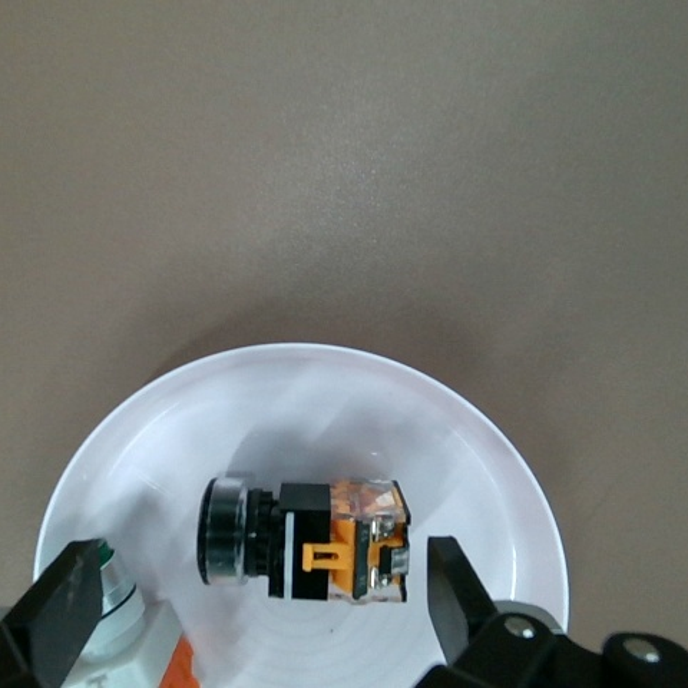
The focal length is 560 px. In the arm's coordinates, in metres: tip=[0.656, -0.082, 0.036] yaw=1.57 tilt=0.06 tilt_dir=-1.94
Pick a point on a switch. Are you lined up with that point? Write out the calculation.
Switch: pixel (304, 538)
Going straight down, the gripper lands at: (268, 527)
Offset right in the picture ≈ 0.012 m
Offset up in the picture ≈ -0.002 m
Picture right, in the arm's axes = (cos(yaw), sin(yaw)) = (cos(1.57), sin(1.57)) = (0.001, 1.000)
Picture up, in the arm's axes = (-sin(yaw), cos(yaw)) = (-1.000, 0.001)
Move = offset right · picture right + offset up · picture up = 0.012 · (0.001, 1.000) + (-0.002) · (-1.000, 0.001) = (0.002, 0.012) m
New position = tip + move = (0.656, -0.082) + (0.002, 0.012) = (0.658, -0.070) m
Distance to move = √(0.002² + 0.012²) = 0.012 m
Lined up (within 0.02 m)? 0.012 < 0.02, so yes
